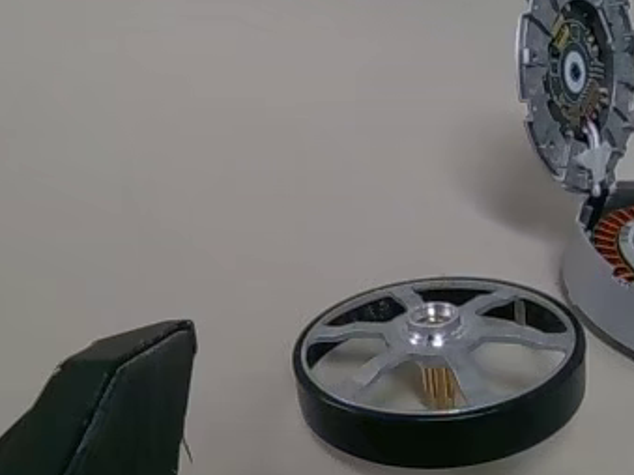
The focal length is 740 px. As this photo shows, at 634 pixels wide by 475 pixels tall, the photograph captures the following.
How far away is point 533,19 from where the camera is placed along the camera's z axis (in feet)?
0.752

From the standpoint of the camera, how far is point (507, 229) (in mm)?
286

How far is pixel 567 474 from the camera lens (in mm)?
185

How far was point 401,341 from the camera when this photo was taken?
0.627 feet

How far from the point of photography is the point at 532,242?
0.282 meters

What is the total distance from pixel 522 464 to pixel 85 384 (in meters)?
0.140

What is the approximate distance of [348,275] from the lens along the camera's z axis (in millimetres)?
253

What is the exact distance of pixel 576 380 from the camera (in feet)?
0.567

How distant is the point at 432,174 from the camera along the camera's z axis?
0.309m

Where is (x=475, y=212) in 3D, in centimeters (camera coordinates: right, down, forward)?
(6.4, -1.0, 29.2)

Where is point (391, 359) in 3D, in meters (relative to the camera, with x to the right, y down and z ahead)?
(0.019, 0.031, 0.187)

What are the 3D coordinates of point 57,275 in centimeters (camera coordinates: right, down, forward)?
(-8.3, 1.2, 23.9)

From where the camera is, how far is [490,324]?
19.4 cm
